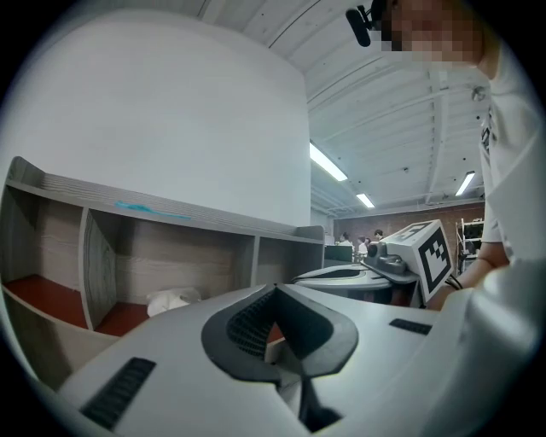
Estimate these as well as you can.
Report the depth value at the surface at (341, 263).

Roughly 79.5 inches.

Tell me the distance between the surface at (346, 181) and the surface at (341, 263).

Roughly 83.5 inches.

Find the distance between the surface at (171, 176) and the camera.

Roughly 10.8 inches.

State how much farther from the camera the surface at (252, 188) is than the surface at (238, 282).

Roughly 5.3 inches.

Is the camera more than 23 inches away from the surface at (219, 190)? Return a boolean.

False

